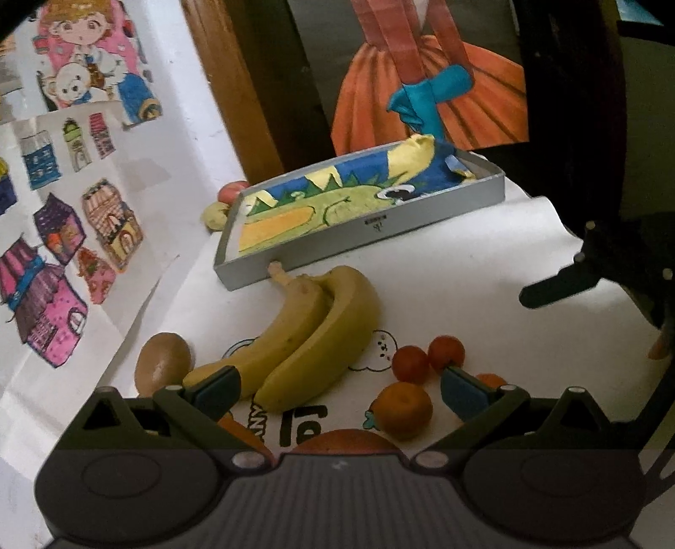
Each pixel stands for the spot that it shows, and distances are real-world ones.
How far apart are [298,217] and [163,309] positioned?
0.226 metres

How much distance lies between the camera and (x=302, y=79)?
633 millimetres

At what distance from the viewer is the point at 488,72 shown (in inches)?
24.53

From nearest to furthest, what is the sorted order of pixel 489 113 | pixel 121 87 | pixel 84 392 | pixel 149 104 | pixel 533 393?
pixel 533 393 < pixel 84 392 < pixel 121 87 < pixel 149 104 < pixel 489 113

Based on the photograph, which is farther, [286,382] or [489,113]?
[489,113]

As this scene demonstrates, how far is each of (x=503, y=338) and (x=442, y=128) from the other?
28.66 inches

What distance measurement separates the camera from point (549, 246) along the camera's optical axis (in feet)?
0.854

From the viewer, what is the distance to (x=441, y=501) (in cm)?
4.3

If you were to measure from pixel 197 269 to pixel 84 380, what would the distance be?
24.4cm

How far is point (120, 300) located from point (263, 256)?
16.9 cm

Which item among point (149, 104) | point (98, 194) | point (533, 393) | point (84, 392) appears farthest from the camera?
point (149, 104)

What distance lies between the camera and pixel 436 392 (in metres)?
0.187

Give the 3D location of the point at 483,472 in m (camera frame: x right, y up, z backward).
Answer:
(0.028, -0.035, -0.049)

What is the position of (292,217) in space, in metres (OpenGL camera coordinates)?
(-0.070, 0.110, -0.443)

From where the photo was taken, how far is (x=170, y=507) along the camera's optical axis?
0.038m

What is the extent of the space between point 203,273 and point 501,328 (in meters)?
0.369

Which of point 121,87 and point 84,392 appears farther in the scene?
point 121,87

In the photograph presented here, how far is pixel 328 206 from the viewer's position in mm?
437

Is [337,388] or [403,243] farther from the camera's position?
[403,243]

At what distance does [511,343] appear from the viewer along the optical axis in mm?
197

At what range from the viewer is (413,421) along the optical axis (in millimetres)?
159

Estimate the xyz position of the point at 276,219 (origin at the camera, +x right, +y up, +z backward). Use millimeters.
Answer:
(-98, 111, -457)

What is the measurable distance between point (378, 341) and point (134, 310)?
0.880ft
